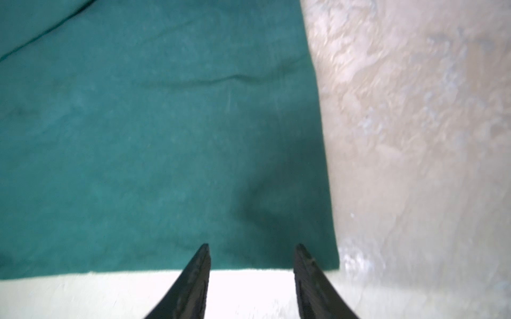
**fingers -> the cloth at column 162, row 150: lateral, vertical, depth? Reply in plain English.**
64 mm to the left, 32 mm up and 59 mm forward in the gripper frame.

